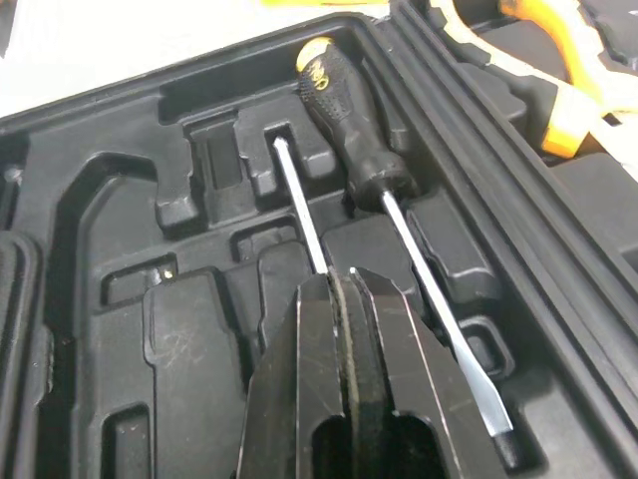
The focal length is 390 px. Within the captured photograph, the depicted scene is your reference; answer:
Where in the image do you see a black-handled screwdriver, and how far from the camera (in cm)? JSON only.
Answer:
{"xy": [344, 109], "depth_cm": 14.1}

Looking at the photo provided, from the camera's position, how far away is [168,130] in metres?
0.156

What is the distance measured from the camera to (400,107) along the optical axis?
13.9 cm

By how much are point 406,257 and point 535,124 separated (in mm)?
64

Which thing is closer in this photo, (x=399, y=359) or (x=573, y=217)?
(x=399, y=359)

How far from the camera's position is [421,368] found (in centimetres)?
6.3

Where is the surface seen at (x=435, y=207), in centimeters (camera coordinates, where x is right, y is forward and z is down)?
(3.5, 11.9, -1.0)

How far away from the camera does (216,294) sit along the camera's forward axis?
0.117m

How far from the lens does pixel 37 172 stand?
0.155 metres

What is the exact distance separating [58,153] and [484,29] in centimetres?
19.5

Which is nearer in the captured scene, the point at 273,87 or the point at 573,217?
the point at 573,217

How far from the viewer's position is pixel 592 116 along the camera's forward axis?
123mm

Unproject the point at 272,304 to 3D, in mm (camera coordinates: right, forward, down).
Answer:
(-13, 113, 19)

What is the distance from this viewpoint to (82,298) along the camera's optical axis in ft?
0.442

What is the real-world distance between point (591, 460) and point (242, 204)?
0.404 feet

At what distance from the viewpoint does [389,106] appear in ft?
0.469

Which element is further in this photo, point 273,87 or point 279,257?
point 273,87

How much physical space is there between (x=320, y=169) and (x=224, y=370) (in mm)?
73
